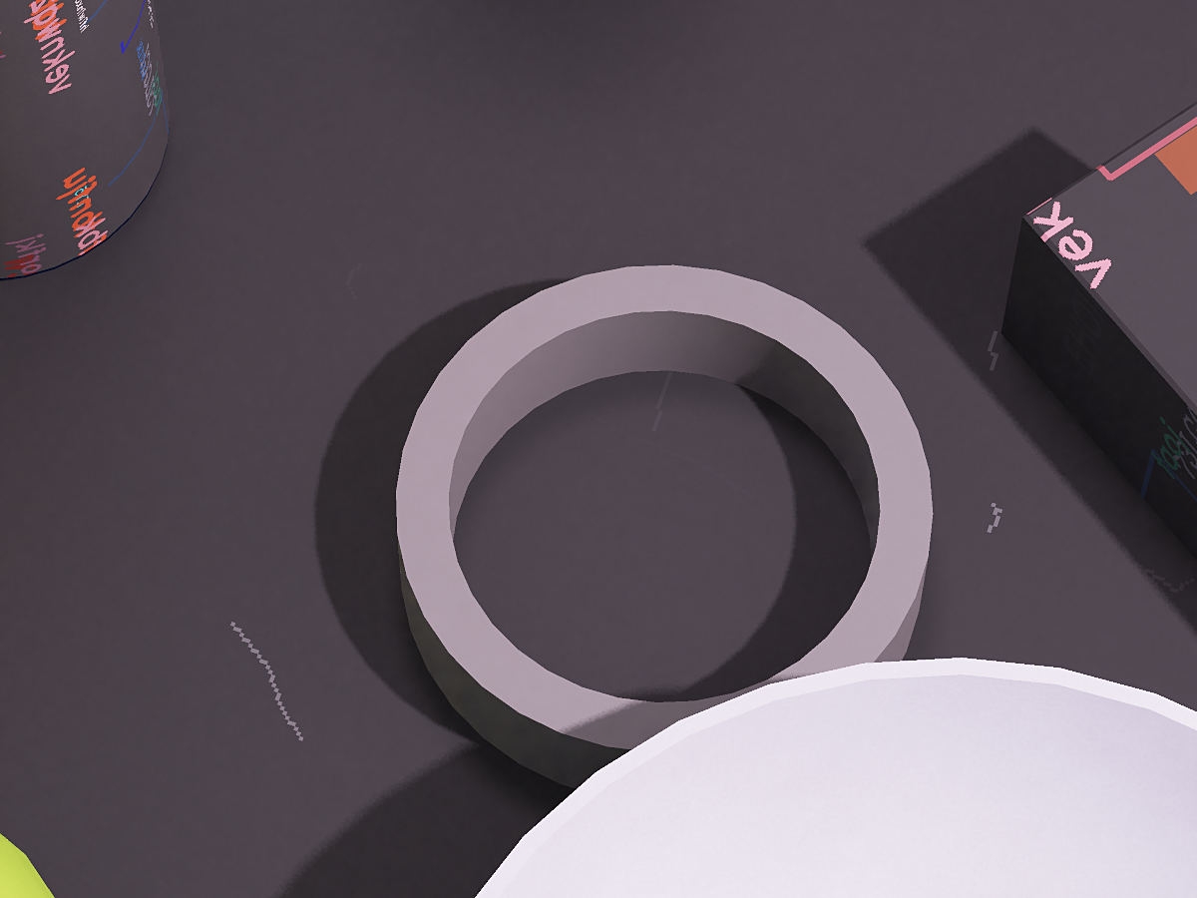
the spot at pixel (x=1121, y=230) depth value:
829 mm
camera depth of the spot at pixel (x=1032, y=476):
860 mm
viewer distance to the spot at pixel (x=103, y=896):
824 mm
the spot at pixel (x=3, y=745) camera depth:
836 mm
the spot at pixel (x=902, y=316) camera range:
874 mm
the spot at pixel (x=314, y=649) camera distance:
844 mm
